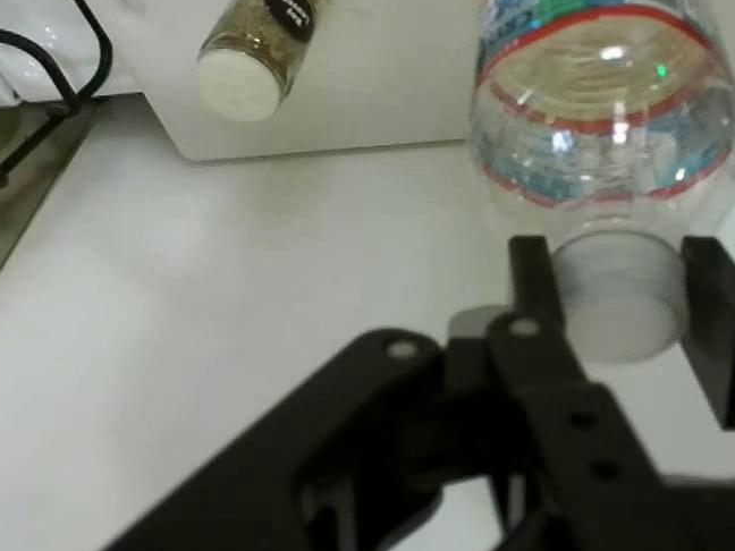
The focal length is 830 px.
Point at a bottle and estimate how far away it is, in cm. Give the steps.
Pixel: (607, 79)
Opposite edges: (474, 83), (732, 72)
Size in pixels = sqrt((732 - 474)^2 + (83 - 72)^2) = 258 px
Actual size: about 5.9 cm
Depth = focal length * actual size / size in pixels = 830 * 5.9 / 258 = 19.0 cm
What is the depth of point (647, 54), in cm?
18.2
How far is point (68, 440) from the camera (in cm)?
42.0
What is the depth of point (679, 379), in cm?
36.0
